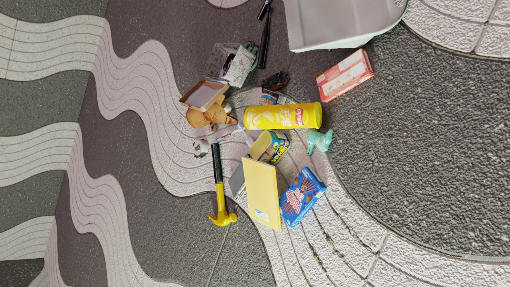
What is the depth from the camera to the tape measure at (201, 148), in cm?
141.2
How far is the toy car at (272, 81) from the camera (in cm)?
114.2
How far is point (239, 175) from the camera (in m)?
1.173
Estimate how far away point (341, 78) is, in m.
0.938
